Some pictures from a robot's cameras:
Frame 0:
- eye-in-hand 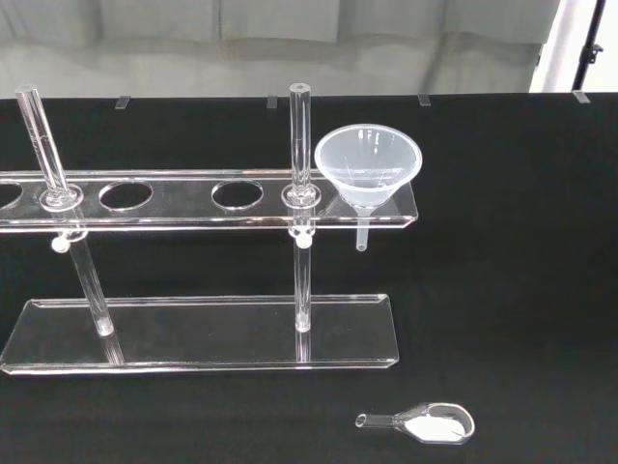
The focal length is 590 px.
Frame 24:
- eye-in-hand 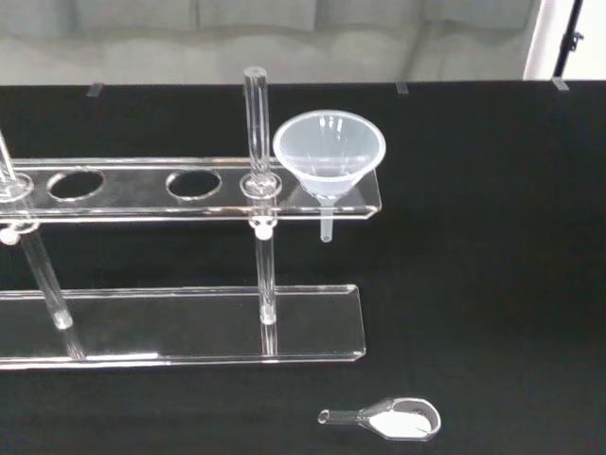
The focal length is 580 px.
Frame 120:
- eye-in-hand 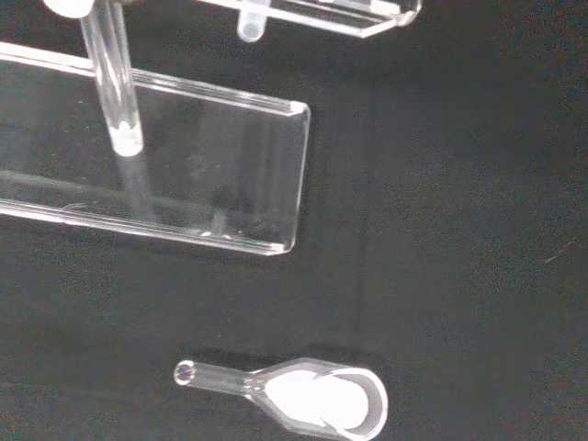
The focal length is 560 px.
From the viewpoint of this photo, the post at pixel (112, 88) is 25 cm away.
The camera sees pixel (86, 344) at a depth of 28 cm.
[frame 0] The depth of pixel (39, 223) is 49 cm.
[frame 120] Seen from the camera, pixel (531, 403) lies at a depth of 31 cm.
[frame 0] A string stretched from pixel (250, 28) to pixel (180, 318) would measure 71 cm.
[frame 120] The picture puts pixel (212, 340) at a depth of 29 cm.
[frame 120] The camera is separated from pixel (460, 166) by 36 cm.
